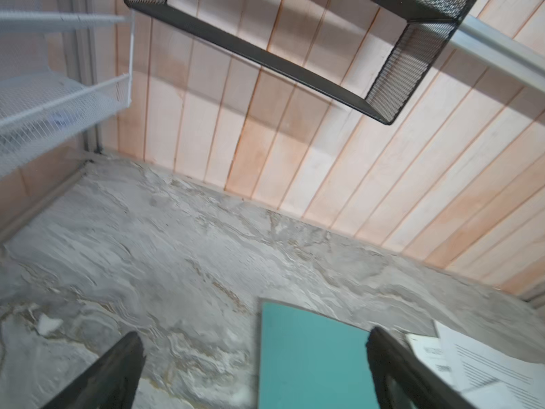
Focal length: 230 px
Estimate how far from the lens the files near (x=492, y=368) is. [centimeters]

The files near (x=492, y=368) sits about 43.7 centimeters away.

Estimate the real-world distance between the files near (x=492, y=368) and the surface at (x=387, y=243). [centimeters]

My estimate is 27.1 centimeters.

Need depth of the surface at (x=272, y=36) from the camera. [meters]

Maybe 0.378 meters.

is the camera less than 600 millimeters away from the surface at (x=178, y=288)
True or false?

true

